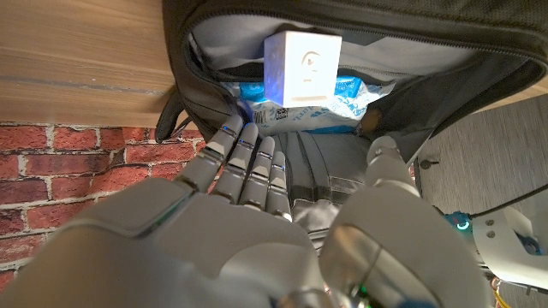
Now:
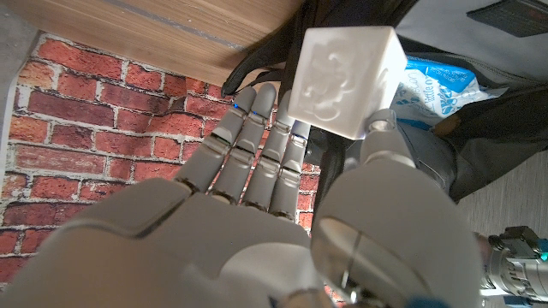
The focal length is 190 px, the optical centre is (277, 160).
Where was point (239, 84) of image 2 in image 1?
[173, 125]
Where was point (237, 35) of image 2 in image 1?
[150, 83]
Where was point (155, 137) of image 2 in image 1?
[98, 198]
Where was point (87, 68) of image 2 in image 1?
[4, 144]
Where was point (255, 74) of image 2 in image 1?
[185, 113]
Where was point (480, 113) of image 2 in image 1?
[390, 106]
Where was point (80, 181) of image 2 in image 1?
[15, 271]
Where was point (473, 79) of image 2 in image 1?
[361, 83]
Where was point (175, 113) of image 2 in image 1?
[116, 167]
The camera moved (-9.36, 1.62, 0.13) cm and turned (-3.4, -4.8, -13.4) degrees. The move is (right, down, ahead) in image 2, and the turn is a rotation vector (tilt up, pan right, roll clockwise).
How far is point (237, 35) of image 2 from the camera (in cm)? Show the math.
In image 1: (150, 83)
Lens distortion: small, but non-square pixels can throw off triangulation
Depth by eye ≈ 36.0 cm
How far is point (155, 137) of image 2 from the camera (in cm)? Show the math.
In image 1: (98, 198)
Lens distortion: small
With the camera's turn undone = (98, 198) rotated by (3.4, 4.8, 13.4) degrees = (124, 147)
Shift in x = 124 - 155 = -31 px
Pixels from centre = 124 - 277 = -153 px
Depth = (focal length × move right - pixels from centre × move ahead) / shift = (190 × (-9.36) - (-153) × 0.13) / (-31) = (-1778.4 - (-19.89)) / (-31) = -1758.51 / (-31) = 56.7 cm
